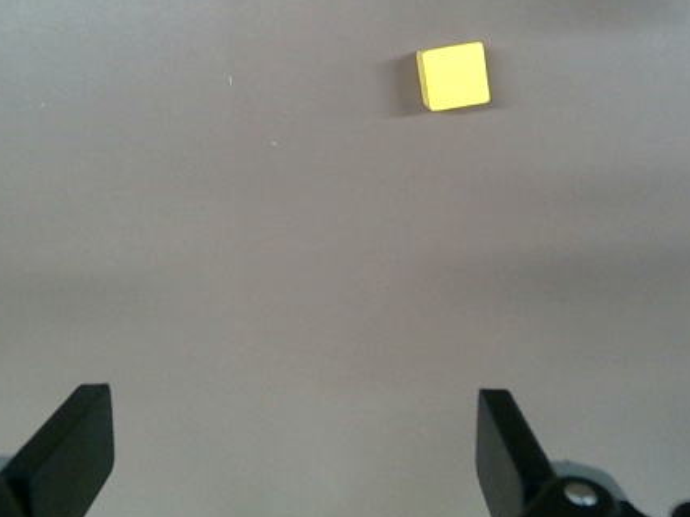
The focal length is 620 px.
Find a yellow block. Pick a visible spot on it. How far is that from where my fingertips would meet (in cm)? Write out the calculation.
Where the fingertips would meet: at (300, 405), depth ~ 16.4 cm
Yellow block: at (454, 71), depth ~ 50.4 cm
Forward = object depth - fingertip depth = 50.4 - 16.4 = 34.0 cm
Right of the fingertips ~ 10.2 cm
Down from the fingertips ~ -14.6 cm
Straight-line distance = sqrt(forward**2 + right**2 + down**2) = sqrt(34.0**2 + 10.2**2 + (-14.6)**2) = 38.4 cm
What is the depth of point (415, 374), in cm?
61.2
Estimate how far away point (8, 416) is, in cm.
62.7
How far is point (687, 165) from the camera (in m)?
0.57
